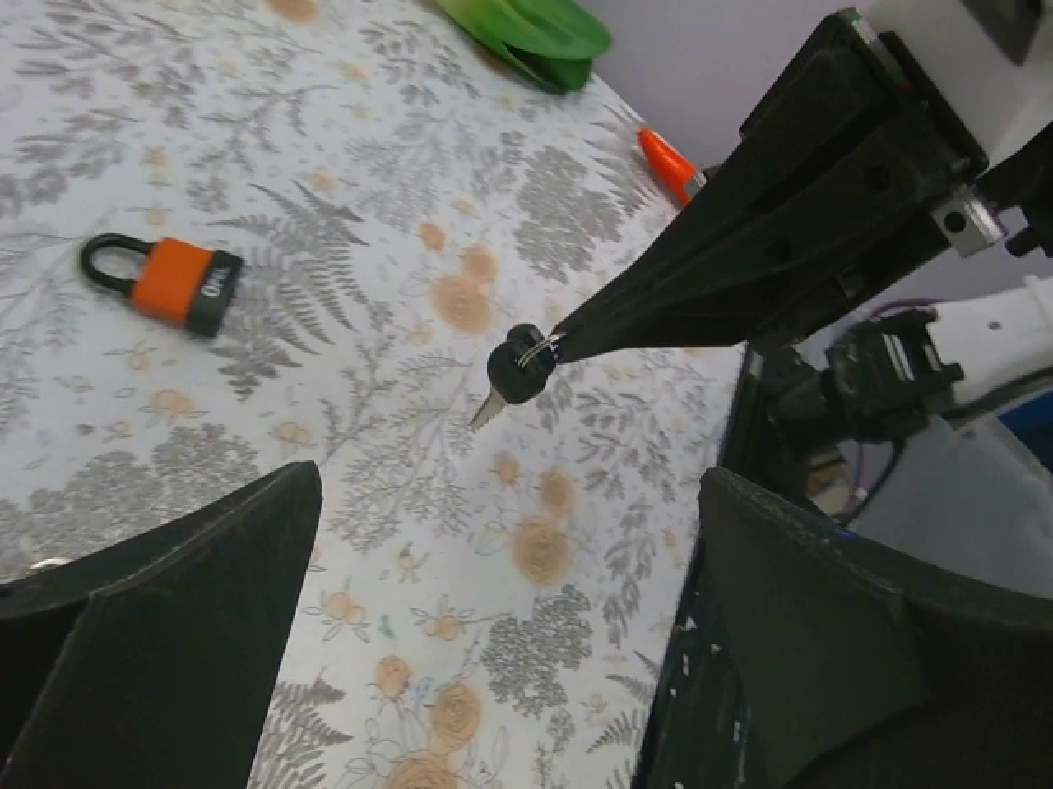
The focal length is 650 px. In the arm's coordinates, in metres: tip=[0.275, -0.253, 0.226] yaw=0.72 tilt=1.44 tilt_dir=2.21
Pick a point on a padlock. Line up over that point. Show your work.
Padlock: pixel (185, 286)
Spot straight below the gripper: (285, 629)
Offset right in the picture ~ -0.084 m
Offset up in the picture ~ 0.151 m
Picture right, in the arm's axes = (cos(yaw), sin(yaw)) = (cos(0.72), sin(0.72)) = (0.752, 0.659)
Picture up, in the arm's axes = (-sin(yaw), cos(yaw)) = (-0.659, 0.752)
Move = offset right * picture right + offset up * picture up = -0.084 * (0.752, 0.659) + 0.151 * (-0.659, 0.752) = (-0.163, 0.058) m
Goal = tip + move = (0.275, -0.253) + (-0.163, 0.058) = (0.112, -0.195) m
Distance to move = sqrt((-0.163)**2 + 0.058**2) = 0.173 m
Already lined up (within 0.02 m)? 0.173 >= 0.02, so no
